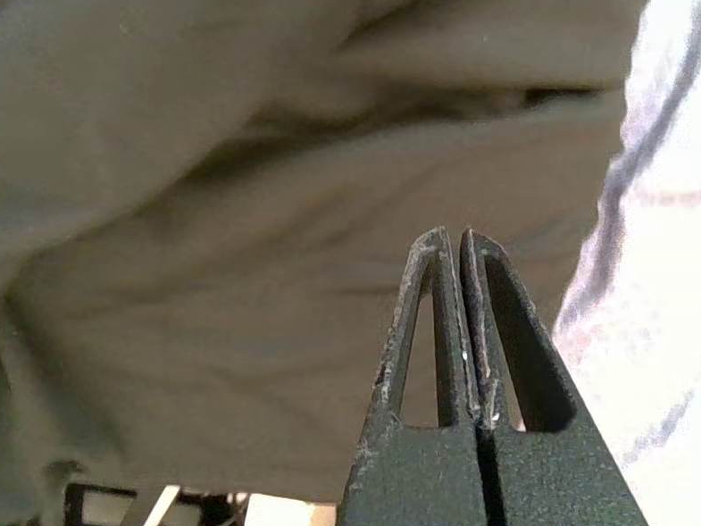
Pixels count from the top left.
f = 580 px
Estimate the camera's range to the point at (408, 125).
6.7 inches
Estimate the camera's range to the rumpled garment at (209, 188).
6.9 inches
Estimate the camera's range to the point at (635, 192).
8.6 inches
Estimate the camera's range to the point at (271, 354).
7.5 inches
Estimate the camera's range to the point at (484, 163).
6.8 inches
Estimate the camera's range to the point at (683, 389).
9.6 inches
